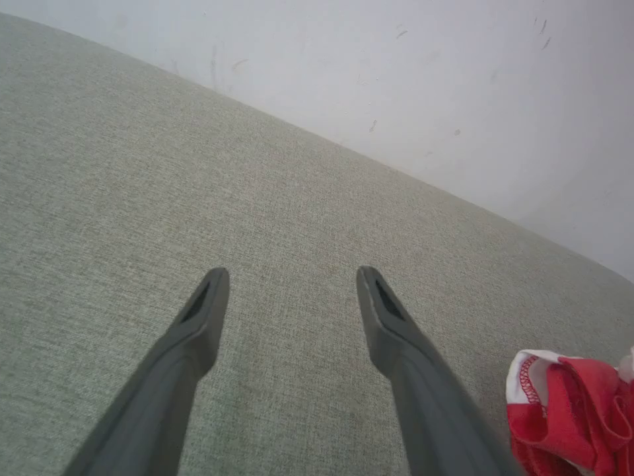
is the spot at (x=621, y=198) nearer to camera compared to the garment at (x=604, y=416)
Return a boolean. false
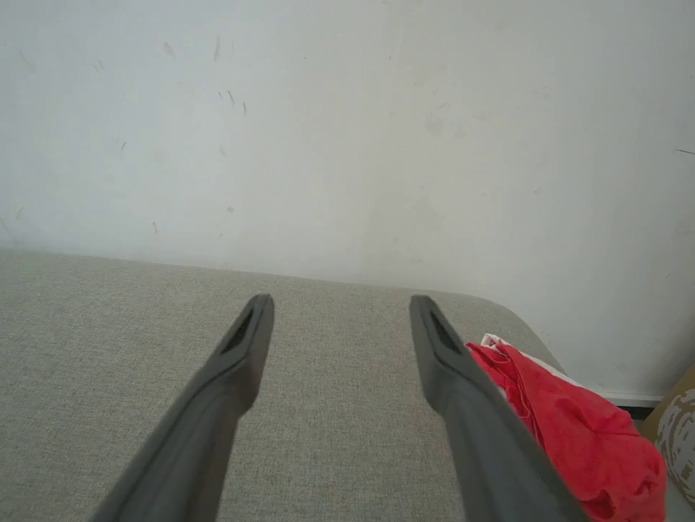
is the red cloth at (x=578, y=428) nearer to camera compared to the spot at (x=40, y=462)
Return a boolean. false
